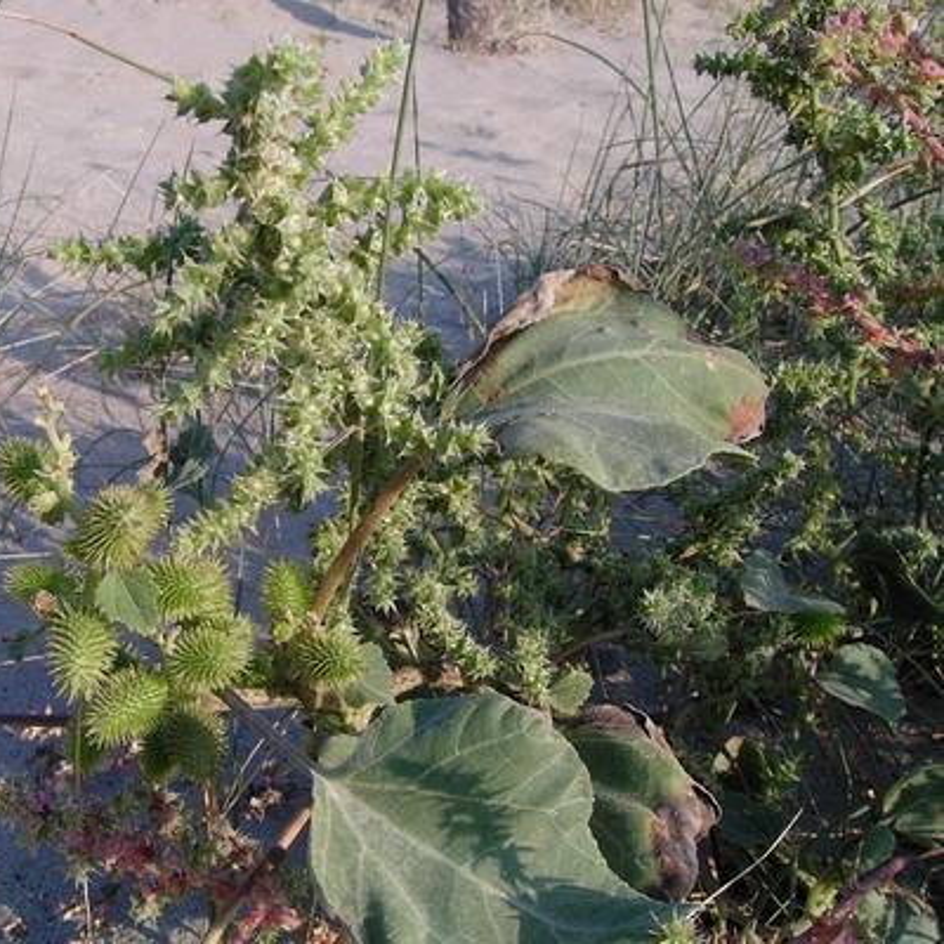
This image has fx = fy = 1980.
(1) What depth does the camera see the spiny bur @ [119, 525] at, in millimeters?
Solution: 459 millimeters
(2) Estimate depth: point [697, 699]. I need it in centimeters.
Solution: 57 centimeters
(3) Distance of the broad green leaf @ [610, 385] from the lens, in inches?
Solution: 20 inches
